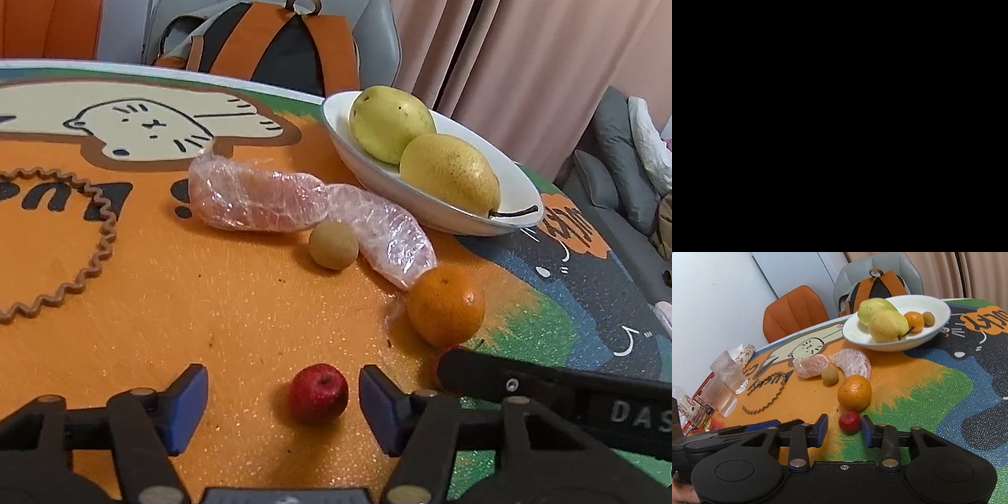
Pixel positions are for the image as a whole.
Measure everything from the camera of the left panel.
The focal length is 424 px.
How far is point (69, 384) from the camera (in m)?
0.149
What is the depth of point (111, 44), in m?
0.860
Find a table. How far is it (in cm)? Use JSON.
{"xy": [188, 305], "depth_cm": 19.5}
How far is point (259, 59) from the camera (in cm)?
61.3
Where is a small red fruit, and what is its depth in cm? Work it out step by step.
Location: (319, 393)
Opposite edges: (316, 426), (319, 363)
Size in the image = √((319 − 316)² + (426 − 363)²) = 63 px
Physical size ≈ 2.5 cm
Distance from the camera = focal length × physical size / size in the image = 424 × 2.5 / 63 = 16.8 cm
